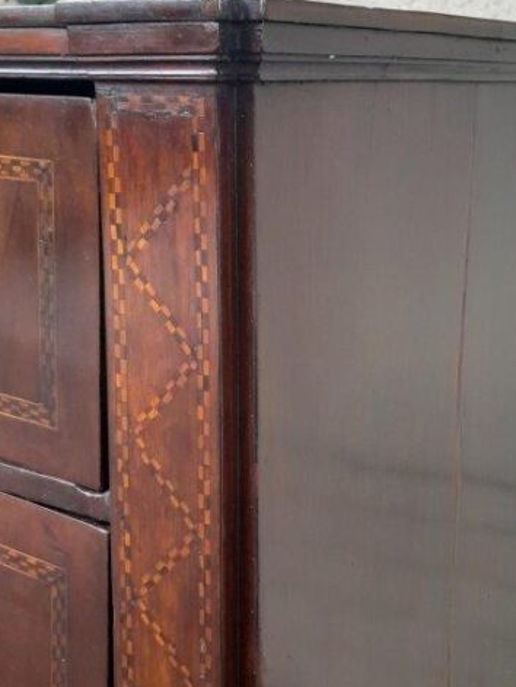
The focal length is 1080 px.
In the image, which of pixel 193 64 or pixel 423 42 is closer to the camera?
pixel 193 64

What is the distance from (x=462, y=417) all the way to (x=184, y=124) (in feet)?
1.07

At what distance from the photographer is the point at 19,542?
0.58 m

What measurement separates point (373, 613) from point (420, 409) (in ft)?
0.40

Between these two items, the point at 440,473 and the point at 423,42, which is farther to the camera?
the point at 440,473

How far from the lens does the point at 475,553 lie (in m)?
0.76

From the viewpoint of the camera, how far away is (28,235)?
53 centimetres

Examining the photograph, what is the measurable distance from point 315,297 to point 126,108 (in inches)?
5.1

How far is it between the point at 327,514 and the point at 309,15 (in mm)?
253

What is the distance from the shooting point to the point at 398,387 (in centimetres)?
62

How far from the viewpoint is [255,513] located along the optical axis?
19.6 inches

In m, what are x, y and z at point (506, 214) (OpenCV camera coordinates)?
(0.16, -0.09, 0.71)

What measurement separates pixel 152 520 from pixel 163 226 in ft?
0.46

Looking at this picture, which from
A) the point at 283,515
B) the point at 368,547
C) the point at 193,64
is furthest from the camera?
the point at 368,547

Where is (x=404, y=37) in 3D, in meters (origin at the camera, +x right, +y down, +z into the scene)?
(0.07, -0.16, 0.54)

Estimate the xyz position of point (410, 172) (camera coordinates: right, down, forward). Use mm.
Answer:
(84, -94, 593)

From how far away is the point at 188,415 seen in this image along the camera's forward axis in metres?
0.48

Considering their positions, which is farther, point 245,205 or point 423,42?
point 423,42

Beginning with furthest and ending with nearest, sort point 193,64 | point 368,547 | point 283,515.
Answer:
point 368,547 > point 283,515 > point 193,64

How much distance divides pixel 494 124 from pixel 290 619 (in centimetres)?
33

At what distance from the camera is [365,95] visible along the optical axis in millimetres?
538

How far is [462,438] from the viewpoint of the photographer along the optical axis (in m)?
0.70

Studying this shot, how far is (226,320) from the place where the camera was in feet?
1.54
